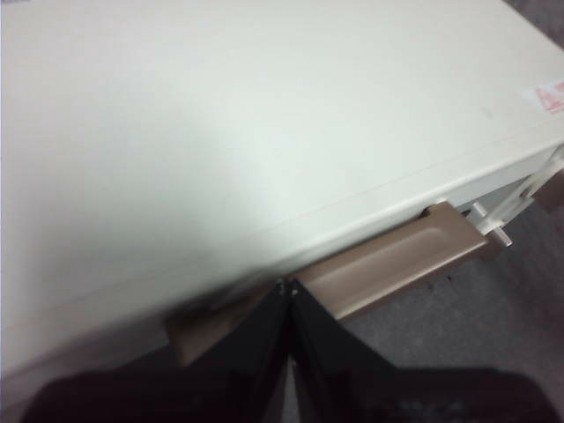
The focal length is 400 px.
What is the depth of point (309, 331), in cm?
9.3
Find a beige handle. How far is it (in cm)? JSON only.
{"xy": [388, 265], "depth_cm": 16.2}
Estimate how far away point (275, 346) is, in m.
0.09
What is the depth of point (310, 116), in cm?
18.7
